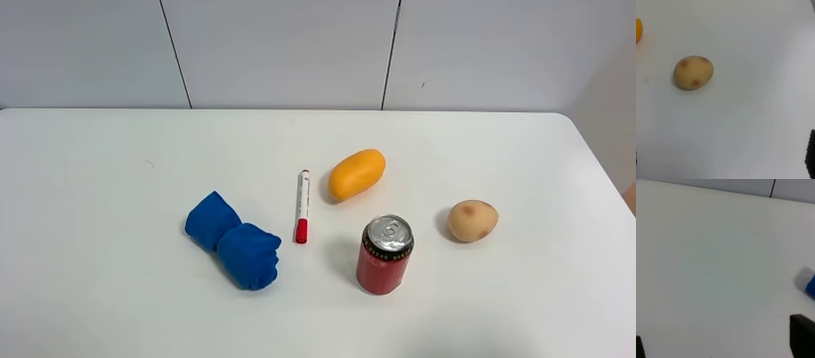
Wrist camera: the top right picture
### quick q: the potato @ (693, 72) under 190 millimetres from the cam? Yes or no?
No.

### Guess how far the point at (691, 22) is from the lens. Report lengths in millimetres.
563 millimetres.

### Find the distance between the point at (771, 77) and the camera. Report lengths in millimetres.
472 millimetres.

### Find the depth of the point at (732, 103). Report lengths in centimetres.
43.3 centimetres.

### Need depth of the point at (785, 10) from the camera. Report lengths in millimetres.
600 millimetres.

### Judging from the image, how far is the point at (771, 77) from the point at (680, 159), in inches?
9.5 inches.

